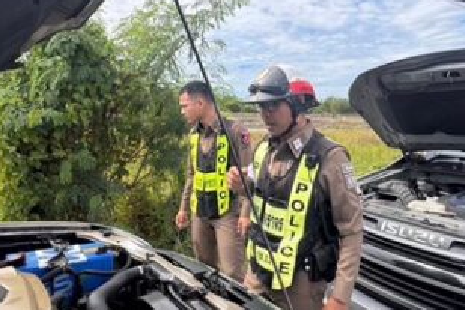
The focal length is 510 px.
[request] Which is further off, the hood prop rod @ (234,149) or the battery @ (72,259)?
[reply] the battery
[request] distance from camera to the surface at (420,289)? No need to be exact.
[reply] ~1.7 m
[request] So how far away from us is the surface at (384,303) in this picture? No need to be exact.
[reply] ~1.8 m
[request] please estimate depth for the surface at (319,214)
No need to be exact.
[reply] ~1.6 m
